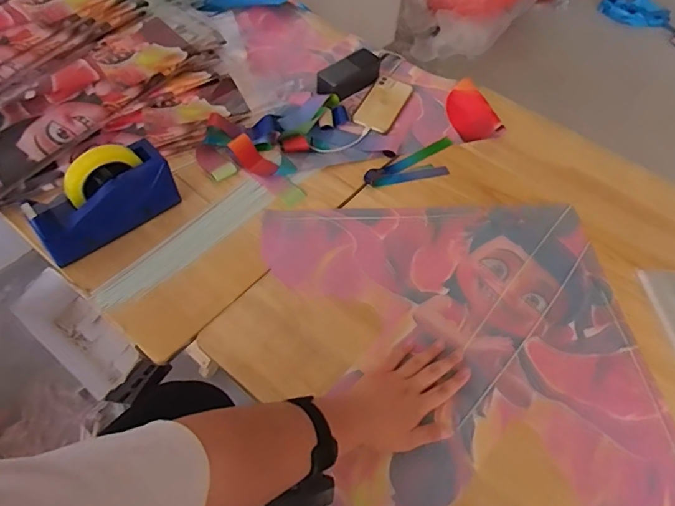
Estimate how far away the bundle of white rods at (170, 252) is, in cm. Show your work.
Edge pixels: (98, 309), (265, 187)
Real size parallel to the image plane ≈ 32.1 cm
Apparent size = sqrt((265 - 98)^2 + (309 - 187)^2) = 207 px
Focal length ≈ 490 px
Depth = focal length * real size / apparent size = 490 * 32.1 / 207 = 76.0 cm
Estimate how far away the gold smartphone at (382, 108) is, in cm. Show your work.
Edge pixels: (397, 80), (368, 127)
Real size parallel to the image plane ≈ 11.0 cm
Apparent size = sqrt((397 - 368)^2 + (127 - 80)^2) = 55 px
Depth = focal length * real size / apparent size = 490 * 11.0 / 55 = 98.0 cm
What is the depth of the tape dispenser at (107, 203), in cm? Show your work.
Edge pixels: (38, 238), (169, 168)
Real size parallel to the image plane ≈ 22.1 cm
Apparent size = sqrt((169 - 38)^2 + (238 - 168)^2) = 149 px
Depth = focal length * real size / apparent size = 490 * 22.1 / 149 = 72.7 cm
